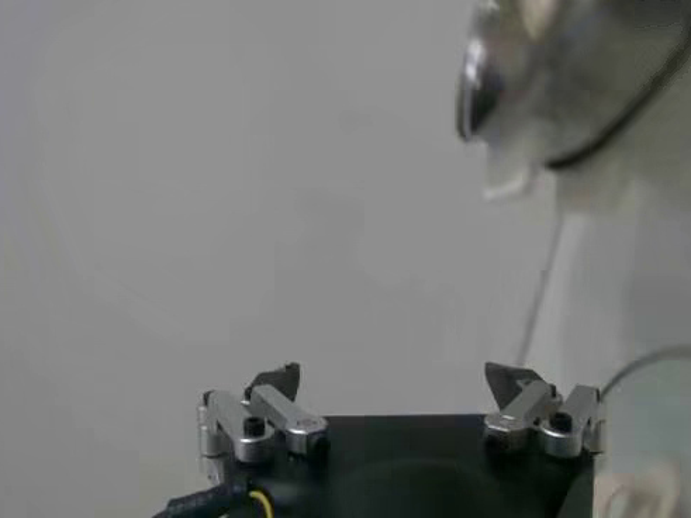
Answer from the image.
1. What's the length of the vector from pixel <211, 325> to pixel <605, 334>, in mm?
That's roughly 493 millimeters.
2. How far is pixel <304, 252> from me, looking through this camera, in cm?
The camera is 64.6 centimeters from pixel <304, 252>.
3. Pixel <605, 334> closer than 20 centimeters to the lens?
no
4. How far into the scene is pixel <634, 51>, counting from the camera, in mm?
It's roughly 231 millimeters from the lens.
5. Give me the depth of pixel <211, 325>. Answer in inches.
It's roughly 25.6 inches from the lens.
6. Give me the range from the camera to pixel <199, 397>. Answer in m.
Its depth is about 0.658 meters.
